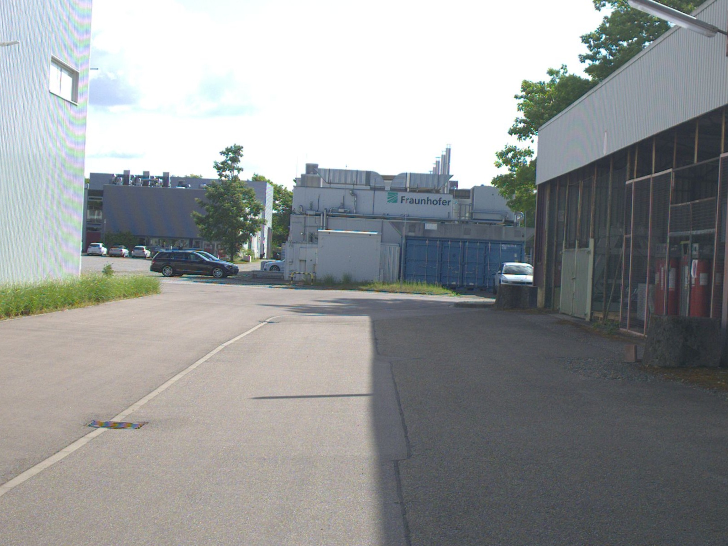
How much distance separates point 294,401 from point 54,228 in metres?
27.7

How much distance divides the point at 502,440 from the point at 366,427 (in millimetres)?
1484

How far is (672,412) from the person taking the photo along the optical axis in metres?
16.1

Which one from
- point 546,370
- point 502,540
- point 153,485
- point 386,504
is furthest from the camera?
point 546,370

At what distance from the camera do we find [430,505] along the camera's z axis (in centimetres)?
959

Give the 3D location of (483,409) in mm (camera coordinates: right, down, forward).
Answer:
(1218, 1387, 15995)

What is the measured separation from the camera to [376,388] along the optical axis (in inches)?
717

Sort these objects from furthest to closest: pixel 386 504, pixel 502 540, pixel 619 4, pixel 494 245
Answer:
pixel 494 245
pixel 619 4
pixel 386 504
pixel 502 540

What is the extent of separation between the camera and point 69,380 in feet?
58.9

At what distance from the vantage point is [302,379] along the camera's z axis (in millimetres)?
19547

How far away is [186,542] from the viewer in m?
8.44

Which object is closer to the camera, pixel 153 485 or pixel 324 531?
pixel 324 531

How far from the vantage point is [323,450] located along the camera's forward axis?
12.3 metres

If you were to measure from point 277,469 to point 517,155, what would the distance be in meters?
49.3

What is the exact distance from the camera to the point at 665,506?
32.4 ft

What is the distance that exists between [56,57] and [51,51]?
64 centimetres

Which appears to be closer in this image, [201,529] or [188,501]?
[201,529]

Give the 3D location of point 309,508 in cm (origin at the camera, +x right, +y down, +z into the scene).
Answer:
(-33, 142, 949)

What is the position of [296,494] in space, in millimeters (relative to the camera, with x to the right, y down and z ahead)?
(-428, 1409, 10000)

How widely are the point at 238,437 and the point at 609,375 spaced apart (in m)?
8.90

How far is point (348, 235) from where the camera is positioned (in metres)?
77.1

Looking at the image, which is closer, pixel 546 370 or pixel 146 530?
pixel 146 530

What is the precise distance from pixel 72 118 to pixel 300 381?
27.4 m
